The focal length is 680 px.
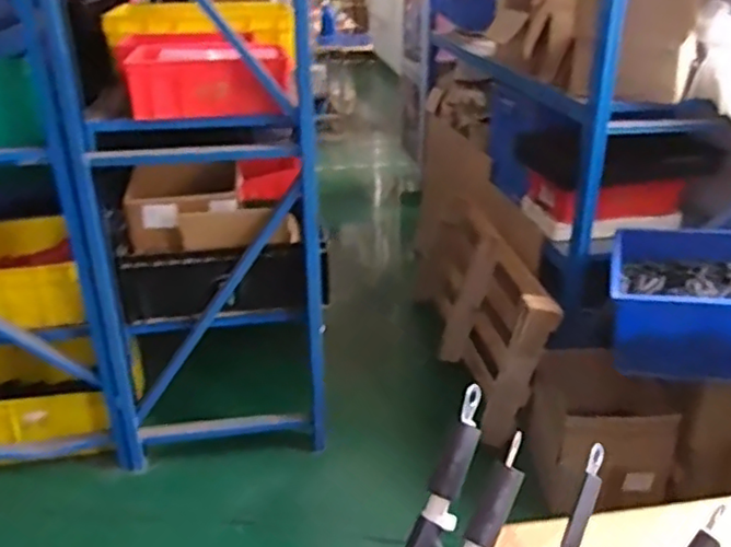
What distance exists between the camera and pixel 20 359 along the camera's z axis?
2.02m

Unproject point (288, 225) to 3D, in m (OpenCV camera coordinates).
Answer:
(-0.226, -0.139, 1.985)

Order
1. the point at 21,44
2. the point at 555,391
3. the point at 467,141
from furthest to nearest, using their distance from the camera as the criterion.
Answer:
the point at 467,141 > the point at 555,391 > the point at 21,44

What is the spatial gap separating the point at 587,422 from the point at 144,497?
1292 millimetres

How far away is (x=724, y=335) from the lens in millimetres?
1635

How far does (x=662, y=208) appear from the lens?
2105 millimetres

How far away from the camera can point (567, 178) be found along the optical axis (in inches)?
79.92

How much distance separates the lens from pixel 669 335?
167.9 cm

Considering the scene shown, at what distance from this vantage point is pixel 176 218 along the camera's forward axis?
5.974 feet

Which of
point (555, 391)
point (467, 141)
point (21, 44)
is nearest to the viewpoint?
point (21, 44)

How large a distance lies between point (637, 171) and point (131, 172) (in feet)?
4.87

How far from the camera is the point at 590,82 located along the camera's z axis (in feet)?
5.75

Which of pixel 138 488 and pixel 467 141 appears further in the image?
pixel 467 141

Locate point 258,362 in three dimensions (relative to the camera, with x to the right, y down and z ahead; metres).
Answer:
(-0.313, 0.262, 1.988)

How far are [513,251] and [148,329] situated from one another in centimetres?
122.4

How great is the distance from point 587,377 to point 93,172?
139.0cm

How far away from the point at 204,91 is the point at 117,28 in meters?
0.53

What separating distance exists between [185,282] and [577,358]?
111.3 cm

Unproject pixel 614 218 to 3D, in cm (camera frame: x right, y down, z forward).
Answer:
(74.5, -16.5, 202.8)

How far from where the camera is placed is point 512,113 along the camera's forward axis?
2289mm

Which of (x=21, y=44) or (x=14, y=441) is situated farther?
(x=14, y=441)

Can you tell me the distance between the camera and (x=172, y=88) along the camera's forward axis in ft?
5.45

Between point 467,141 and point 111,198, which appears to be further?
point 467,141
